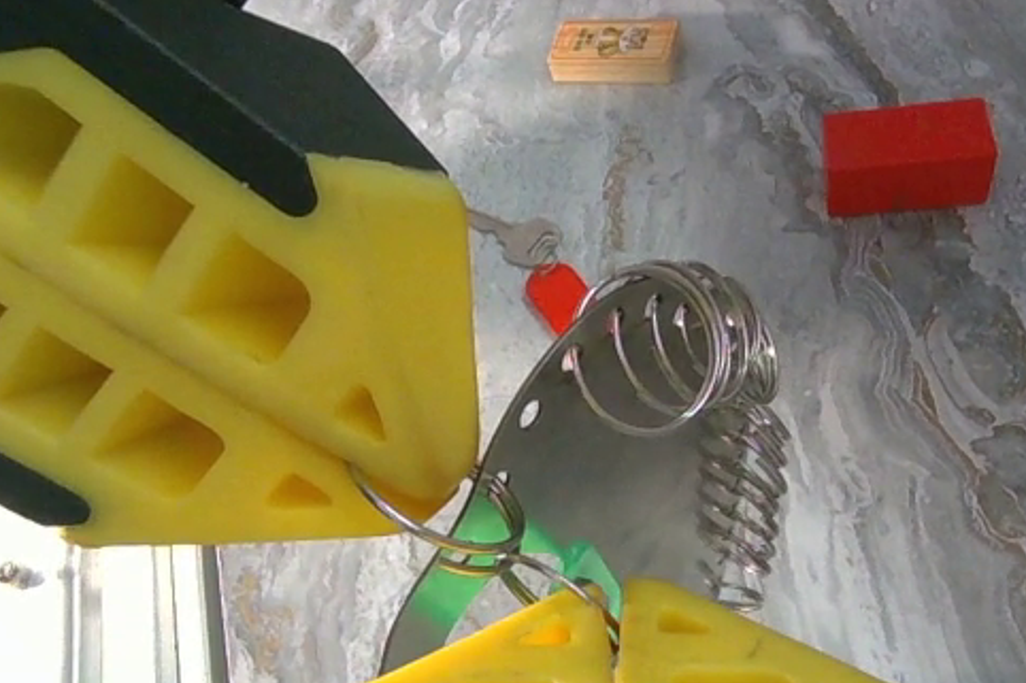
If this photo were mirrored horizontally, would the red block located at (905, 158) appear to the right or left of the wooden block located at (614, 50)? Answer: left
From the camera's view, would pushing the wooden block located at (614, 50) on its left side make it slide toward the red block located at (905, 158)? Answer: yes
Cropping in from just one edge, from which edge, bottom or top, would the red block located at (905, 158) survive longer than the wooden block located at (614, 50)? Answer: top
